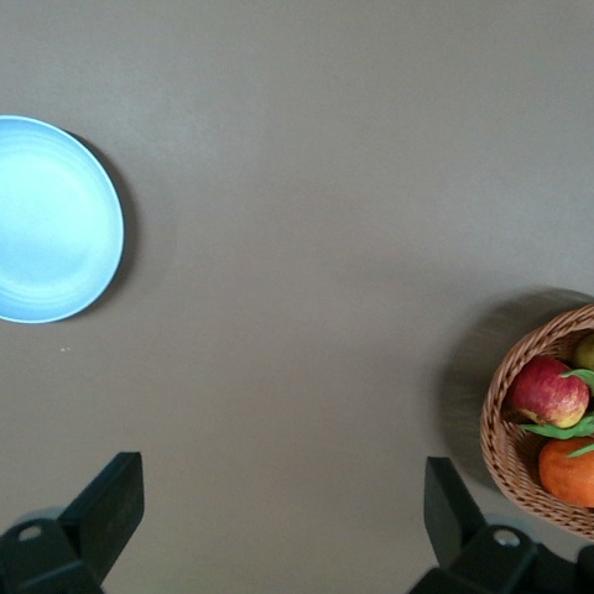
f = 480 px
**Should the TCP slide left or right to align with the apple located at column 542, row 396?
[a] right
[b] left**
a

**How much further along its pointing direction must the tool tip go to reach the level of the apple located at column 542, row 396?
[a] 1140 mm
[b] 568 mm
[c] 283 mm**
c

